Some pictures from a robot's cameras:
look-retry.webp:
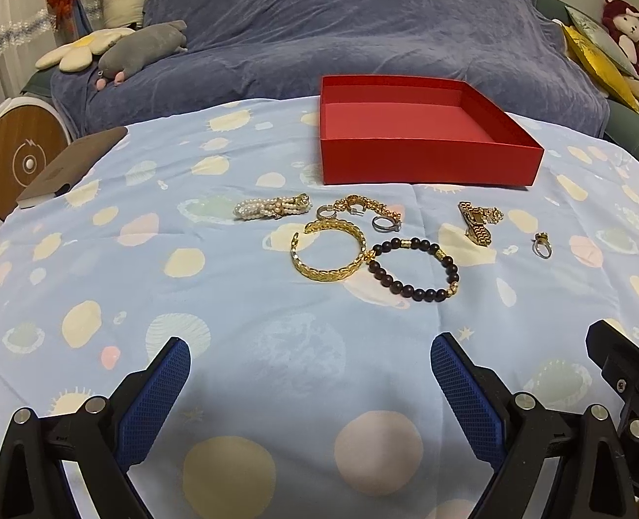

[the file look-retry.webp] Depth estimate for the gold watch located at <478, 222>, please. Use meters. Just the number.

0.236

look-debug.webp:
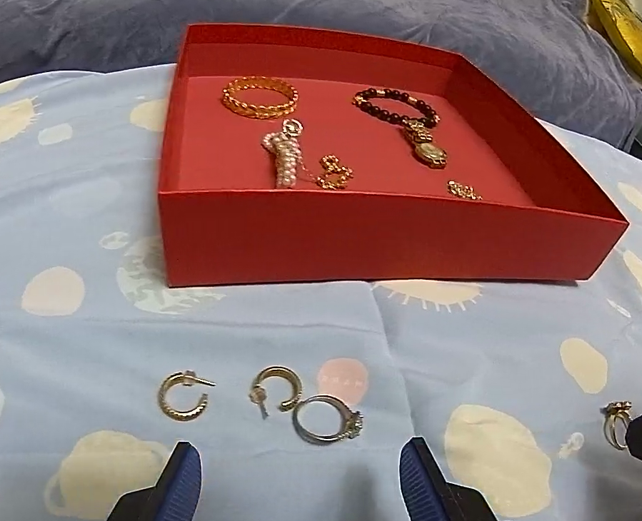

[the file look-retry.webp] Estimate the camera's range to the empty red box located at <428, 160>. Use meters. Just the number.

0.269

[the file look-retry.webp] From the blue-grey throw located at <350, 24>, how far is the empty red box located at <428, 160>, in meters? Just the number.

1.067

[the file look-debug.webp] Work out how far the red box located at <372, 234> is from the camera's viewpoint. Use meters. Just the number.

0.181

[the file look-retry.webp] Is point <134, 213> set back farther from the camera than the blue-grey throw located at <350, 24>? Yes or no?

no

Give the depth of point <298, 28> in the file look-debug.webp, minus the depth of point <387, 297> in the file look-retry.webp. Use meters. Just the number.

0.129

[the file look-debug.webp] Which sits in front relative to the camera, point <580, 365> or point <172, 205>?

point <172, 205>

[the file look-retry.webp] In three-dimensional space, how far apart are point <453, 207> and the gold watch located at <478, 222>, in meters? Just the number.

0.032

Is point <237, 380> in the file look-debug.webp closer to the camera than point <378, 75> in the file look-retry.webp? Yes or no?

yes

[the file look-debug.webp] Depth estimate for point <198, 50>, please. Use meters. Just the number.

0.320

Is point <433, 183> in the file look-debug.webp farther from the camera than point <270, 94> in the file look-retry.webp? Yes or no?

no

